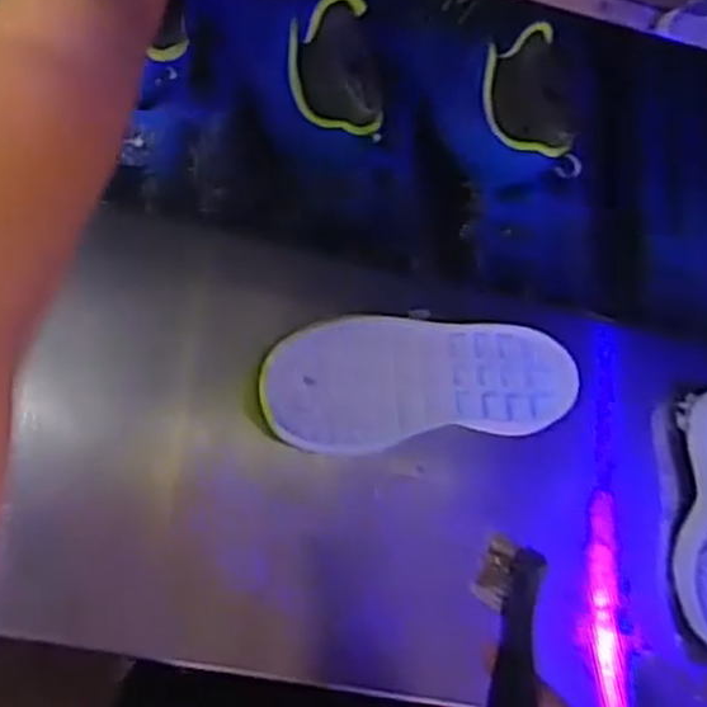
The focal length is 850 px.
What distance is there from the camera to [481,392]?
58.6 centimetres

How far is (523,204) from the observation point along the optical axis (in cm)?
67.3

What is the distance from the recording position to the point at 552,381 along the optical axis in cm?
60.5

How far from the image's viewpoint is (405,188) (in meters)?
0.665

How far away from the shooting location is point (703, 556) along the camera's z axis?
0.632 meters

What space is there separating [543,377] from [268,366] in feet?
0.617

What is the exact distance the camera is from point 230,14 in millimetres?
571

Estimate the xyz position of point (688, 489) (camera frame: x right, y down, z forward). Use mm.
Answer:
(209, 77, 650)

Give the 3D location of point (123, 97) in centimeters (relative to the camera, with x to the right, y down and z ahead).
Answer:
(-9.0, -10.2, 32.0)

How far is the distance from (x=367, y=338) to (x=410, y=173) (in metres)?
0.171

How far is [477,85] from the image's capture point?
61.5cm

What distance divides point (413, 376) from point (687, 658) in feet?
0.760

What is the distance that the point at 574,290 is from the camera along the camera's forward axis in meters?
0.688

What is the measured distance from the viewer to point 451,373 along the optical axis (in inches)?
22.72

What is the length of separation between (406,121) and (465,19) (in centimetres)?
8.6

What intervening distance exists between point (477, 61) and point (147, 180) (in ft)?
0.824

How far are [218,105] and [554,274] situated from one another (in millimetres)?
279

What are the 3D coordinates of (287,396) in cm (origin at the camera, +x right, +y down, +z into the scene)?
(-4.1, 2.2, 52.9)
